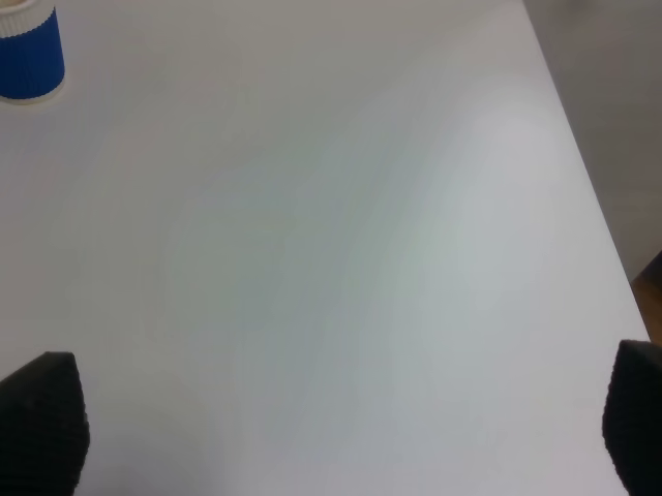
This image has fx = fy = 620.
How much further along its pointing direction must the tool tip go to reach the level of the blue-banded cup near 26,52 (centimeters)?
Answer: Around 29.5 centimeters.
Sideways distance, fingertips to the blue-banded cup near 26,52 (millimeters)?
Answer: Left: 184 millimeters.
